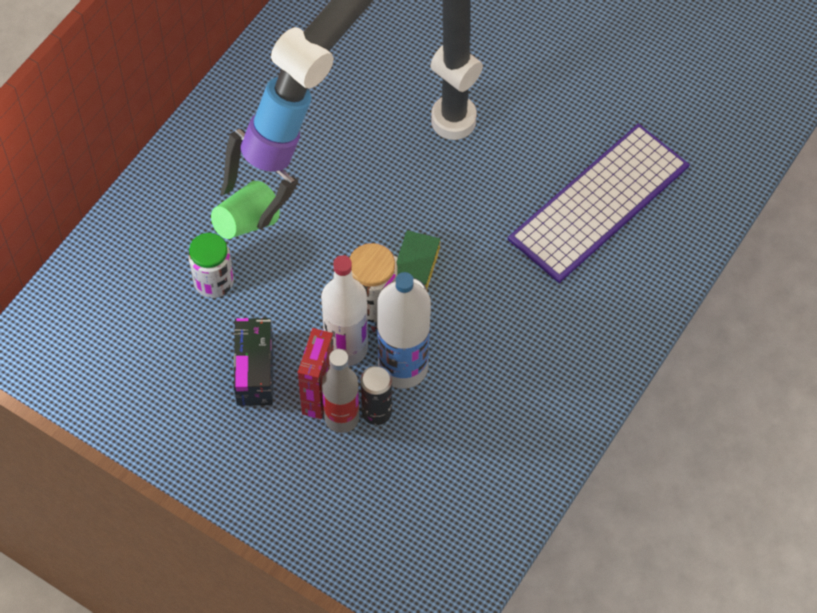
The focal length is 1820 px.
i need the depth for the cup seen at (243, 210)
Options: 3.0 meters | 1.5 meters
3.0 meters
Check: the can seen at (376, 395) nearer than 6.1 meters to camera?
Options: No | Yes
Yes
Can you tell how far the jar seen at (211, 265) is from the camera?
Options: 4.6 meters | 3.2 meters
3.2 meters
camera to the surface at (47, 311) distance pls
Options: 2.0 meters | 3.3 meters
3.3 meters
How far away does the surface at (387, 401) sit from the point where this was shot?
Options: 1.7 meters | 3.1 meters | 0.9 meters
3.1 meters
